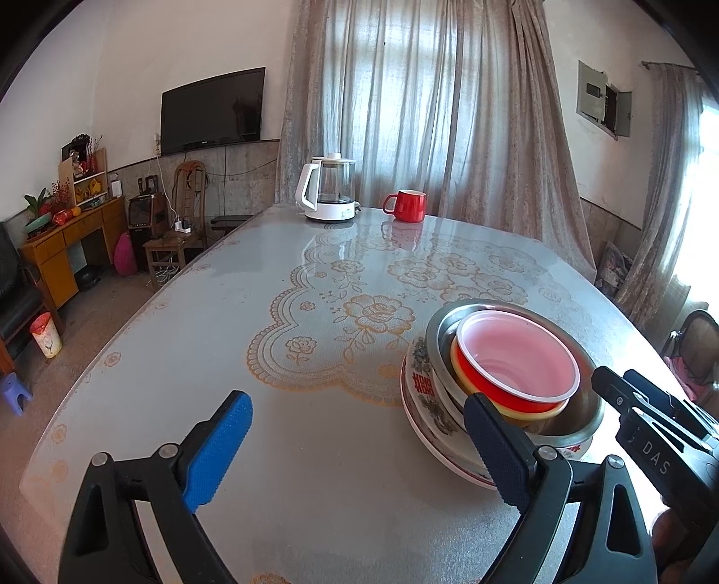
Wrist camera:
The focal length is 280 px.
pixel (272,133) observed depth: 1614 millimeters
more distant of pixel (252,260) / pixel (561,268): Pixel (561,268)
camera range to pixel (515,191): 1486 millimeters
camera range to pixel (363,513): 153 millimeters
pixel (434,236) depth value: 664 millimeters
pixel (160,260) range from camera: 1785 millimeters
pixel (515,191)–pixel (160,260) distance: 2682 millimeters
